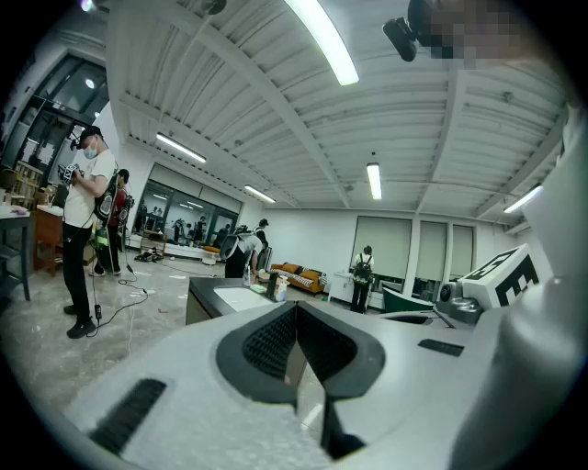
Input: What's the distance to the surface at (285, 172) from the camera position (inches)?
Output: It's 123.5 in away.
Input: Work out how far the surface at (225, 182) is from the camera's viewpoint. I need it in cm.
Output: Depth: 448.7 cm.
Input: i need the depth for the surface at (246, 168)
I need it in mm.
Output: About 3145 mm.
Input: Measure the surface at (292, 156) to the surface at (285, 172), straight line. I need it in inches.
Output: About 25.4 in.
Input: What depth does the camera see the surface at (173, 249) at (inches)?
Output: About 131.2 in from the camera.
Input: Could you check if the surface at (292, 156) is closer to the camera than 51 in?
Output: No.
